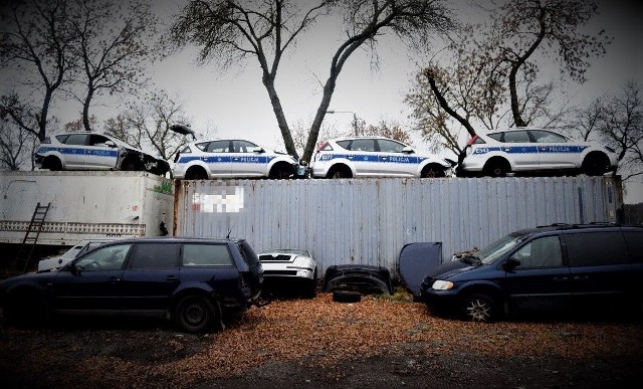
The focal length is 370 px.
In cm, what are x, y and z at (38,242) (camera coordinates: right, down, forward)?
(-835, 142, 1102)

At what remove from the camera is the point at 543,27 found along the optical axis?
18.7 meters

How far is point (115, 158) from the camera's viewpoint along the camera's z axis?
1212cm

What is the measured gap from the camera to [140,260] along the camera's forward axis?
622 cm

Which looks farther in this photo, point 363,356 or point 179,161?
point 179,161

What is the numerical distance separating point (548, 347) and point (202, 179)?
31.6 ft

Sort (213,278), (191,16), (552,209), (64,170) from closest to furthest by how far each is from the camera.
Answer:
1. (213,278)
2. (552,209)
3. (64,170)
4. (191,16)

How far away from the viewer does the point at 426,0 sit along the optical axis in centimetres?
1867

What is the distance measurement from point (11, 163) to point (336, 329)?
41.9 metres

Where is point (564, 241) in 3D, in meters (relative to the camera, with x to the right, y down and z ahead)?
(4.42, 0.86, 6.80)

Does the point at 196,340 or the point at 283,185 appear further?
the point at 283,185

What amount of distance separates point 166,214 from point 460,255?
9.10 meters

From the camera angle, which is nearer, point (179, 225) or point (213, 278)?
point (213, 278)

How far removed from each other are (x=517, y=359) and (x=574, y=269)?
270 cm

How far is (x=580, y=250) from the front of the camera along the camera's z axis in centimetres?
671

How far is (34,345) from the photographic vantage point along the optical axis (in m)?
5.24

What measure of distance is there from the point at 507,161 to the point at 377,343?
774 centimetres

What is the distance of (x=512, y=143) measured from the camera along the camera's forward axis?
35.6 ft

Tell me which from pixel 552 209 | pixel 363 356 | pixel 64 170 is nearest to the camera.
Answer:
pixel 363 356

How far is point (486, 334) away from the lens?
19.4 ft

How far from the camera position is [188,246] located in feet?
20.7

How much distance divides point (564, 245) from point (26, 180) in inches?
573

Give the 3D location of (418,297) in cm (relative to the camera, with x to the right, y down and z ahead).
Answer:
(221, 233, 851)
